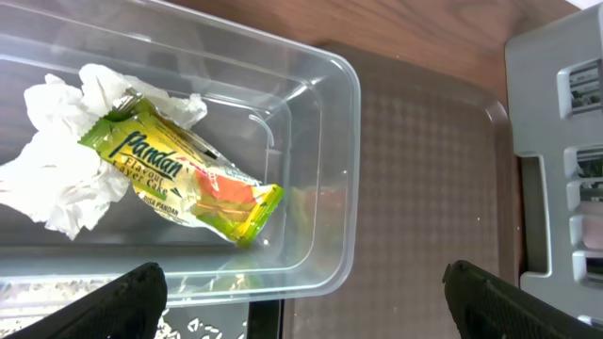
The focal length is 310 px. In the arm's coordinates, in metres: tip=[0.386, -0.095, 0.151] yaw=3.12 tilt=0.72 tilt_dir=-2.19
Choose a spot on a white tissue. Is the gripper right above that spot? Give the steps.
White tissue: at (61, 185)
Where the gripper would land: (212, 236)
Error right in the picture ≈ -0.092 m
Error up in the picture ≈ 0.034 m
Picture right, in the arm's axes = (cos(yaw), sin(yaw)) = (cos(3.12), sin(3.12)) = (-1.000, 0.022)
Picture up, in the arm's axes = (-sin(yaw), cos(yaw)) = (-0.022, -1.000)
Move = error right × picture right + error up × picture up = -0.092 × (-1.000, 0.022) + 0.034 × (-0.022, -1.000) = (0.091, -0.036) m
New position = tip + move = (0.386, -0.095) + (0.091, -0.036) = (0.477, -0.131) m
Length of the move = √(0.091² + (-0.036)²) = 0.098 m
Lined up (within 0.02 m)? 0.098 ≥ 0.02, so no
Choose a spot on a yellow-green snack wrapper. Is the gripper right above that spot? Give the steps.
Yellow-green snack wrapper: at (189, 183)
Where the gripper would land: (212, 236)
Error right in the picture ≈ -0.021 m
Error up in the picture ≈ 0.039 m
Picture right, in the arm's axes = (cos(yaw), sin(yaw)) = (cos(3.12), sin(3.12)) = (-1.000, 0.022)
Picture up, in the arm's axes = (-sin(yaw), cos(yaw)) = (-0.022, -1.000)
Move = error right × picture right + error up × picture up = -0.021 × (-1.000, 0.022) + 0.039 × (-0.022, -1.000) = (0.020, -0.039) m
New position = tip + move = (0.386, -0.095) + (0.020, -0.039) = (0.406, -0.134) m
Length of the move = √(0.020² + (-0.039)²) = 0.044 m
Lined up (within 0.02 m)? 0.044 ≥ 0.02, so no
